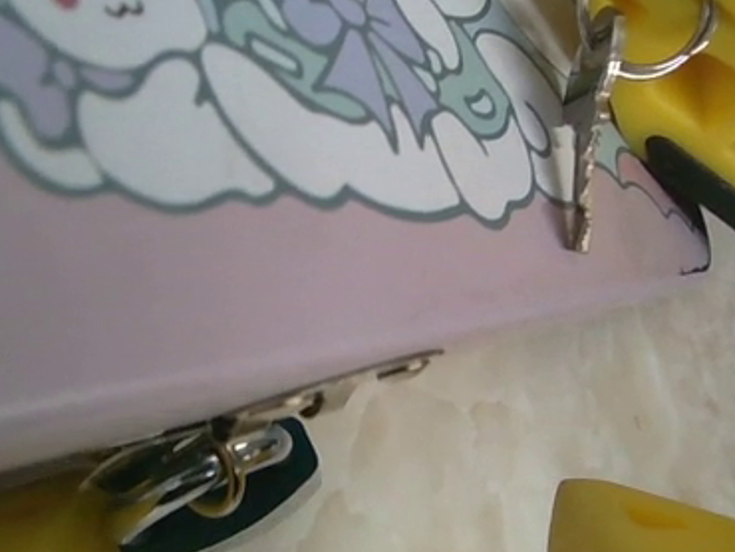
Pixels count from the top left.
[request] Locate the key with one point.
[reply] (588, 143)
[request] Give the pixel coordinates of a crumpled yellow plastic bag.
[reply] Crumpled yellow plastic bag not found
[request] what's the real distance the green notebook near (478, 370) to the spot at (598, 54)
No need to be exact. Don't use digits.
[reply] Green notebook not found
[request] How far away from the viewer does the tin near (6, 322) sit? No need to be exact. Don't use digits.
[reply] Thirty-eight millimetres
